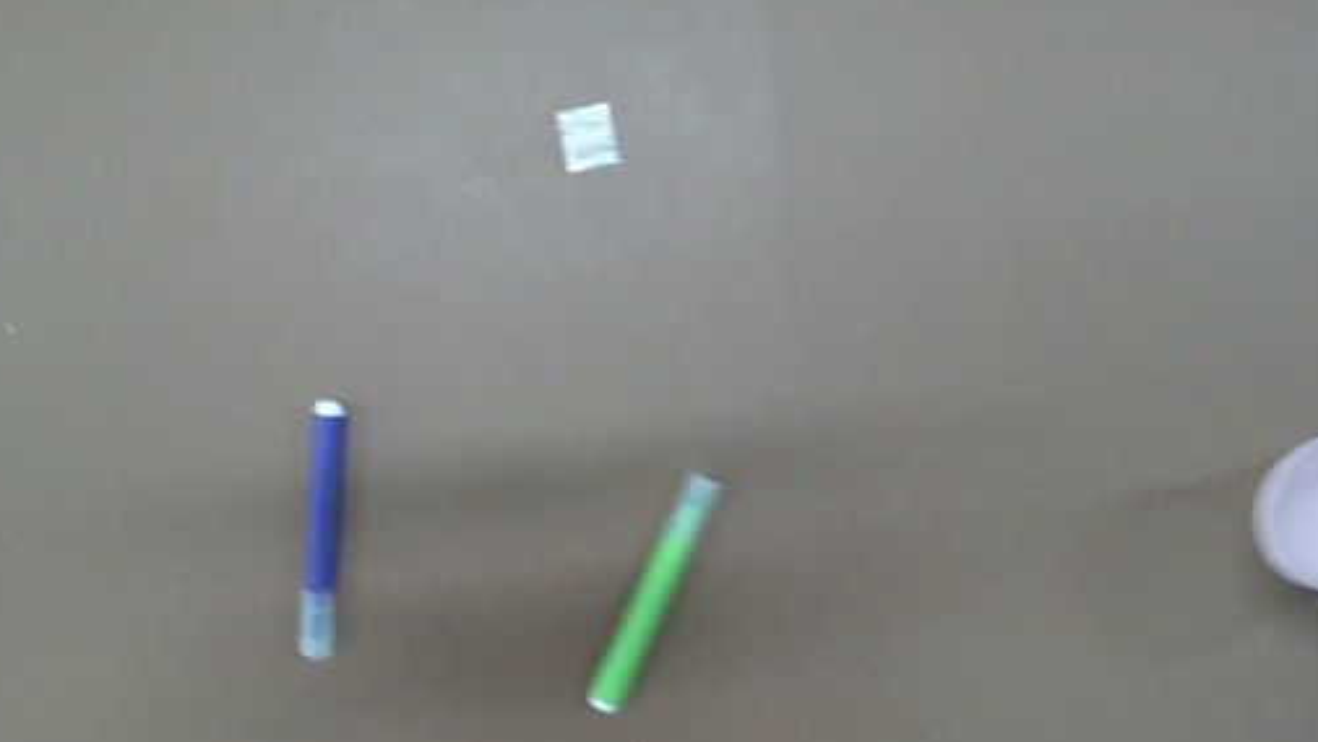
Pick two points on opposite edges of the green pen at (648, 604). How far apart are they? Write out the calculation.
Physical size: about 13.3 cm
Edge pixels: (599, 710), (707, 479)
Size in the image = sqrt((707 - 599)^2 + (710 - 479)^2) = 255 px
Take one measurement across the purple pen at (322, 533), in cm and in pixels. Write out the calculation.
Physical size: about 13.7 cm
Edge pixels: (315, 659), (330, 402)
Size in the image = sqrt((330 - 315)^2 + (659 - 402)^2) = 257 px
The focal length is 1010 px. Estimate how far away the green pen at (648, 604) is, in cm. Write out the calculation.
Depth = focal length * physical size / size in the image = 1010 * 13.3 / 255 = 52.7 cm
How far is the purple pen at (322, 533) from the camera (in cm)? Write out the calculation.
Depth = focal length * physical size / size in the image = 1010 * 13.7 / 257 = 53.8 cm
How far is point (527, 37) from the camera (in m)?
0.47
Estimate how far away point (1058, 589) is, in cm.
52.0
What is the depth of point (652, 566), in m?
0.51
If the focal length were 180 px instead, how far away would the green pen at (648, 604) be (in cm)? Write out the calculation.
Depth = focal length * physical size / size in the image = 180 * 13.3 / 255 = 9.4 cm
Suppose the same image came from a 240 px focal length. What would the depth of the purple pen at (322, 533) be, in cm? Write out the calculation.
Depth = focal length * physical size / size in the image = 240 * 13.7 / 257 = 12.8 cm
